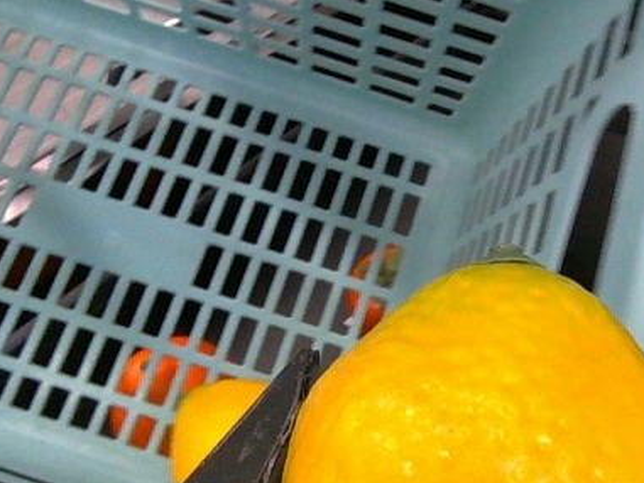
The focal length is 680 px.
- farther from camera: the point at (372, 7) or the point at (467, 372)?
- the point at (372, 7)
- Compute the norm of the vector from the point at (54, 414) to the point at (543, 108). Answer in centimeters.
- 25.7 cm
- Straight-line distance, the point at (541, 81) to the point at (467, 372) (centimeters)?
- 20.9 cm
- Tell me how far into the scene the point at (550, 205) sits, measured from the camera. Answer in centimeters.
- 20.6 cm
